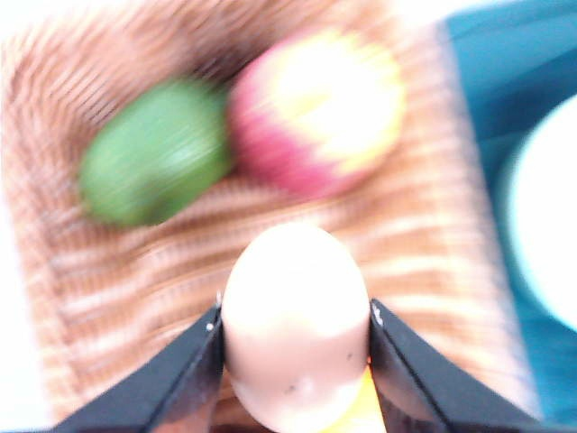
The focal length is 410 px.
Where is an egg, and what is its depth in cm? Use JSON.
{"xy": [295, 299], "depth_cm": 9.7}
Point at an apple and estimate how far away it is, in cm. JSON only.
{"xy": [317, 104], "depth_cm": 17.6}
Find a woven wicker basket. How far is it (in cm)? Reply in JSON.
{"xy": [114, 292], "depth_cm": 22.0}
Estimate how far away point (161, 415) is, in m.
0.075
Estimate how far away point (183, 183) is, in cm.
20.0
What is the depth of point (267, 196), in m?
0.240
